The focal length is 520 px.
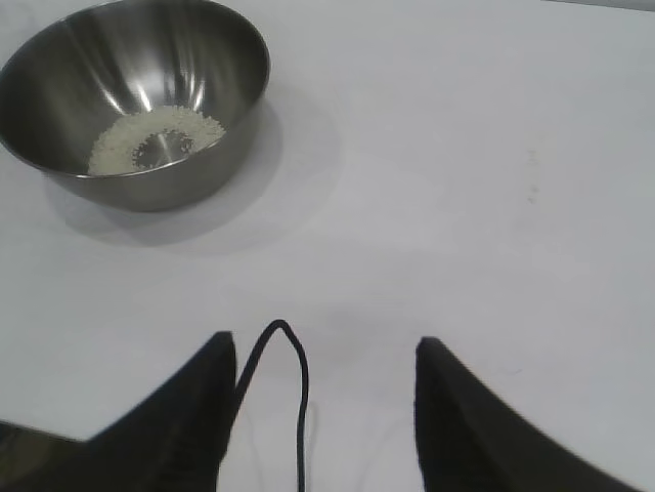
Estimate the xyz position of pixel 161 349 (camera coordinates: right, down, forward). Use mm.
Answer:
(-107, 72, 334)

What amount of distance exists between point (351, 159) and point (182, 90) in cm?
15.9

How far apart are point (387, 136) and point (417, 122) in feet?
0.10

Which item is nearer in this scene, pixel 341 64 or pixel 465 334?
pixel 465 334

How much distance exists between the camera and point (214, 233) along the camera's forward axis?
1.259 feet

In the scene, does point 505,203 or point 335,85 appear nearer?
point 505,203

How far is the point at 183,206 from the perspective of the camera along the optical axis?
1.310 ft

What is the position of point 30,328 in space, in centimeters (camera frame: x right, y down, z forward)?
(-19.7, 6.1, 34.7)

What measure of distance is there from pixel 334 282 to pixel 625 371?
183 millimetres

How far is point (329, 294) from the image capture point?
1.146 ft

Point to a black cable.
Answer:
(304, 387)

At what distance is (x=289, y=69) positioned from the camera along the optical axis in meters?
0.49

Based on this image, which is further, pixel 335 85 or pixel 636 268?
pixel 335 85

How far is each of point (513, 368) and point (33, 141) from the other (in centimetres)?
35.0

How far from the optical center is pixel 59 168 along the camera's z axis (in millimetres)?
383

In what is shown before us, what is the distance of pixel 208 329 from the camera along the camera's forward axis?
1.114 feet

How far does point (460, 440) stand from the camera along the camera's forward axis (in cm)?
9.0

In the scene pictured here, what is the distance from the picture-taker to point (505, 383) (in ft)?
1.02
